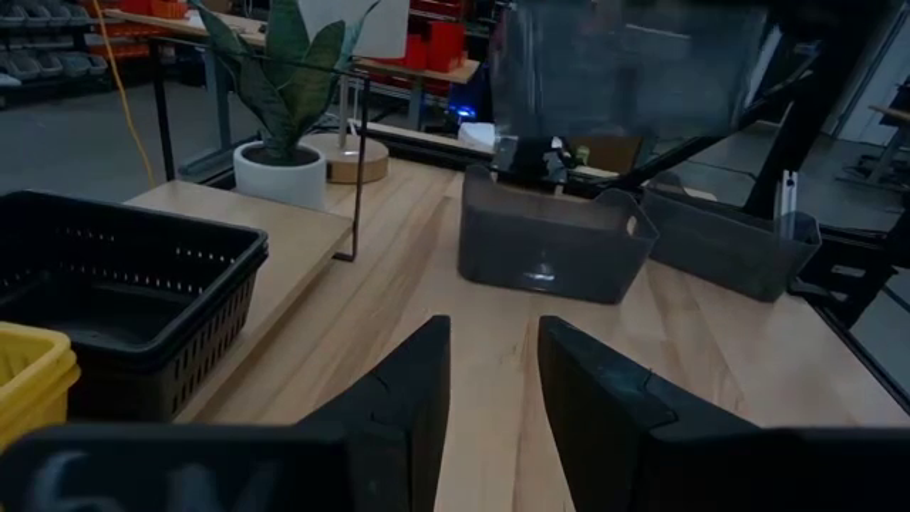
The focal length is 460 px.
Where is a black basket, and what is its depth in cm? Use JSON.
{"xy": [124, 276], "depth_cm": 32.0}
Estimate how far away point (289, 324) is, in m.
0.375
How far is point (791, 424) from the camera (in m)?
0.367
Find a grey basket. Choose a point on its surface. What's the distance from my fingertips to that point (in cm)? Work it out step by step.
Where the fingertips would meet: at (501, 341), depth ≈ 11.0 cm
Grey basket: at (545, 243), depth ≈ 44.9 cm
Ahead = object depth - fingertip depth = 44.9 - 11.0 = 33.9 cm
Right of the fingertips ≈ 7.4 cm
Down from the fingertips ≈ -3.5 cm
Straight-line distance = sqrt(ahead^2 + right^2 + down^2) = sqrt(33.9^2 + 7.4^2 + (-3.5)^2) = 34.9 cm
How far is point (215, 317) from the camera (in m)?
0.235
